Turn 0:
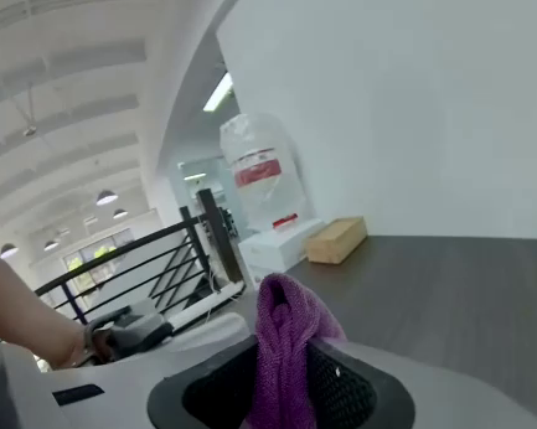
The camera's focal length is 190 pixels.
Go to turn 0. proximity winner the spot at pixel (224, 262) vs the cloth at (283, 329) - the cloth at (283, 329)
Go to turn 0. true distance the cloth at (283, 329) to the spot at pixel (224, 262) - 2156mm
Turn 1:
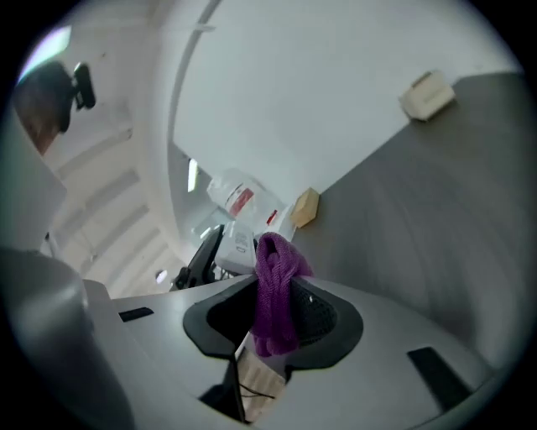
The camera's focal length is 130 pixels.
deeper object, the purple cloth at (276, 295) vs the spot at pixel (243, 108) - the spot at pixel (243, 108)
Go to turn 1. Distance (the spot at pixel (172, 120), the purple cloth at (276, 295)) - 1444mm
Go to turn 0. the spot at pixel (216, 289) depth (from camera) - 2156mm
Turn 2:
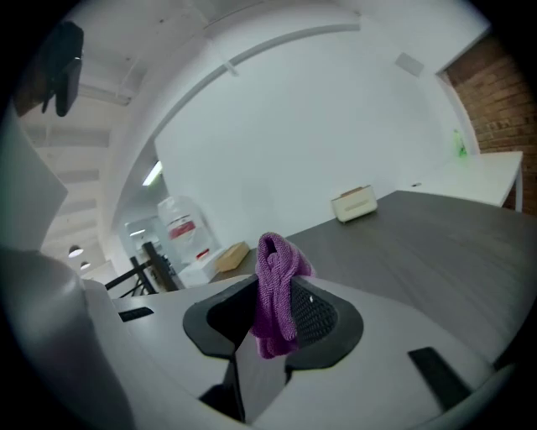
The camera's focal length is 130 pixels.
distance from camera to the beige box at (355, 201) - 520mm
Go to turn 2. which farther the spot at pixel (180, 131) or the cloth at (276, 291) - the spot at pixel (180, 131)
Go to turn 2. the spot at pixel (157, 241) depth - 3225mm
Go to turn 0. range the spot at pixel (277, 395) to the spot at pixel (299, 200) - 705mm
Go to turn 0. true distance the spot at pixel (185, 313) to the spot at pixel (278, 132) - 2102mm
